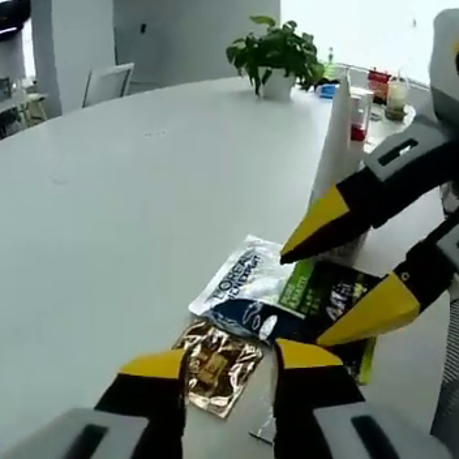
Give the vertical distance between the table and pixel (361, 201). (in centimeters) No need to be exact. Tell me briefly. It's 13 cm up.
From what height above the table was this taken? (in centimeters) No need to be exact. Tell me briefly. It's 19 cm up.
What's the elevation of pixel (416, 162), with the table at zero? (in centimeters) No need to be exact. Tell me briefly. It's 15 cm up.
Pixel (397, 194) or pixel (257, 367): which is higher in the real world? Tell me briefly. Pixel (397, 194) is higher.
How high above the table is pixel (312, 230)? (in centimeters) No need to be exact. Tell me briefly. It's 11 cm up.
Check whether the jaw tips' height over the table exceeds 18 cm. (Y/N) N
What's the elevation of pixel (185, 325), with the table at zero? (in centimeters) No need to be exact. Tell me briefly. It's 0 cm up.
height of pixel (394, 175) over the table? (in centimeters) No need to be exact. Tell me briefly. It's 14 cm up.
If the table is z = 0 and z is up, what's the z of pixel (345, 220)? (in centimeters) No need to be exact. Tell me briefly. Its height is 12 cm.
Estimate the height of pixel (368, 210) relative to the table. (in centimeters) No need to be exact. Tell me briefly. Its height is 12 cm.
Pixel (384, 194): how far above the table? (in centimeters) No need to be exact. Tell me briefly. It's 13 cm up.
